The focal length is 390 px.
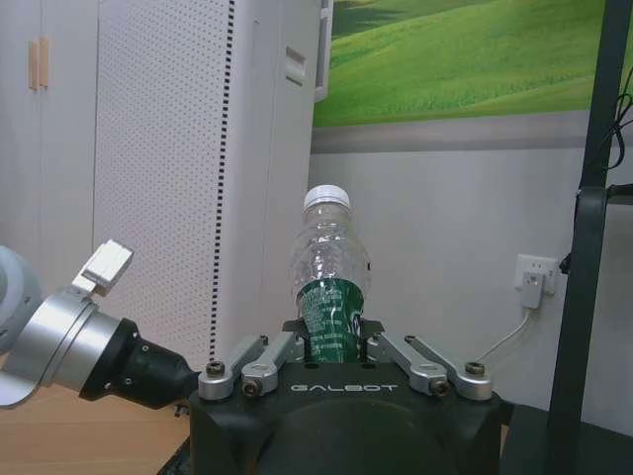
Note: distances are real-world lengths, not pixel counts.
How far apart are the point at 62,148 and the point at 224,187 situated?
0.807 meters

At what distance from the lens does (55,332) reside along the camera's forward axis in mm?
291

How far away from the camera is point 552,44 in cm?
89.0

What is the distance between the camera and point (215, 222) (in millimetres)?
808

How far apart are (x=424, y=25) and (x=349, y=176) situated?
0.467 meters

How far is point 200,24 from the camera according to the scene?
81.0 centimetres

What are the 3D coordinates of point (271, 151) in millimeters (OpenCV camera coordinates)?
(-92, -201, 876)

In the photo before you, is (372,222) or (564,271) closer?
(564,271)

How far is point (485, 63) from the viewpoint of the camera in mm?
976

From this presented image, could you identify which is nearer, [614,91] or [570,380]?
[570,380]

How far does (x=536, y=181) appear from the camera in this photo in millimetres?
919

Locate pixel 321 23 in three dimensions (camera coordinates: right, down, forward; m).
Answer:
(0.032, -0.706, 1.249)

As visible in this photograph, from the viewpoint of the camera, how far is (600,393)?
0.860 metres

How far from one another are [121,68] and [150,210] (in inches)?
15.25

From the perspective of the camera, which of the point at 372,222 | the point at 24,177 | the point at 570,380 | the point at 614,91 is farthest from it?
the point at 24,177

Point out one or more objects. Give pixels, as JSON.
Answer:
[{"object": "clear bottle", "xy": [328, 287]}]

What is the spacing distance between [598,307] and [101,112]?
52.45 inches

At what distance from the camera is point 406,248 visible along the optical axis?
1118 mm
